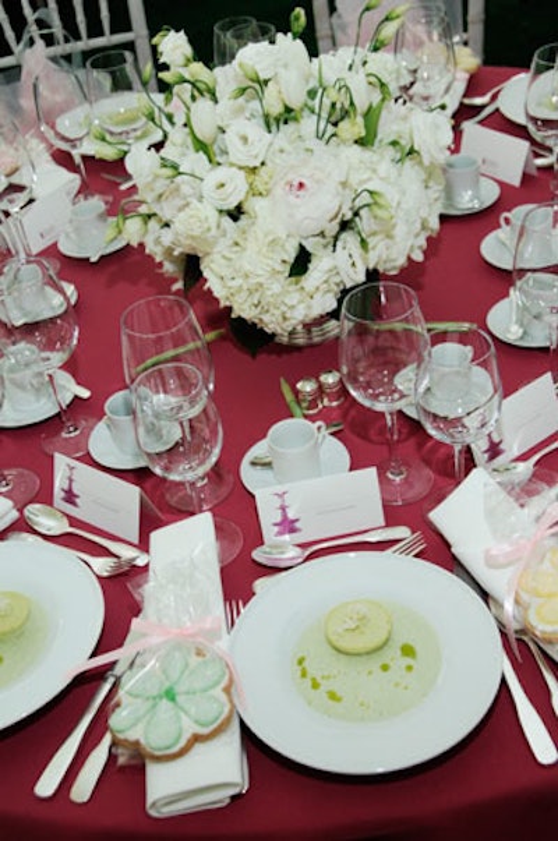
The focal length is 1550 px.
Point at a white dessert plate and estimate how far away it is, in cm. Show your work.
Pixel: (384, 735)
Edge pixels: (236, 668), (501, 657)
Size in the image = √((501 - 236)² + (668 - 657)²) = 265 px
True size ≈ 23.6 cm
Depth = focal length · true size / size in the image = 1550 · 23.6 / 265 = 138.0 cm
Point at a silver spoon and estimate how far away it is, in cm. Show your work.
Pixel: (299, 554)
Edge pixels: (254, 558), (409, 529)
Size in the image = √((409 - 254)² + (558 - 529)²) = 158 px
True size ≈ 15.6 cm
Depth = focal length · true size / size in the image = 1550 · 15.6 / 158 = 153.0 cm
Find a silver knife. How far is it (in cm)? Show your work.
Pixel: (76, 735)
Edge pixels: (38, 797), (124, 643)
Size in the image = √((124 - 38)² + (797 - 643)²) = 176 px
True size ≈ 15.5 cm
Depth = focal length · true size / size in the image = 1550 · 15.5 / 176 = 136.5 cm
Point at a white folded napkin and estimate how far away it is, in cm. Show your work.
Pixel: (223, 749)
Edge pixels: (190, 518), (195, 808)
Size in the image = √((195 - 190)² + (808 - 518)²) = 290 px
True size ≈ 24.5 cm
Depth = focal length · true size / size in the image = 1550 · 24.5 / 290 = 130.9 cm
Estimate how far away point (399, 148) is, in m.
1.68
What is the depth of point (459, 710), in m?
1.32
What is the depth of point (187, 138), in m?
1.71
